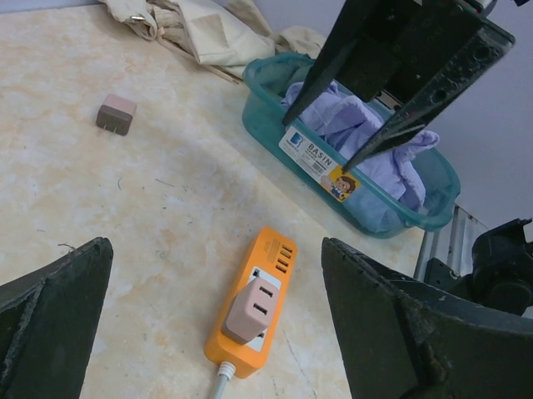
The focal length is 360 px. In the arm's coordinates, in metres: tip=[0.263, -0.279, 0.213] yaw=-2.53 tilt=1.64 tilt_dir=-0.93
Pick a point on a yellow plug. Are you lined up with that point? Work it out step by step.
Yellow plug: pixel (269, 262)
Going straight down, the gripper lands at: (128, 387)
Gap right in the image ≈ 0.124 m
Gap up in the image ≈ 0.129 m
Image right, in the arm's axes = (cos(yaw), sin(yaw)) = (cos(-2.53), sin(-2.53)) = (-0.819, -0.574)
Image up, in the arm's axes = (-sin(yaw), cos(yaw)) = (0.574, -0.819)
Move = gap right × image right + gap up × image up = 0.124 × (-0.819, -0.574) + 0.129 × (0.574, -0.819) = (-0.028, -0.177) m
Target = tip + move = (0.263, -0.279) + (-0.028, -0.177) = (0.235, -0.456) m
Length of the move = √((-0.028)² + (-0.177)²) = 0.179 m
Lined up (within 0.02 m)? 0.179 ≥ 0.02, so no
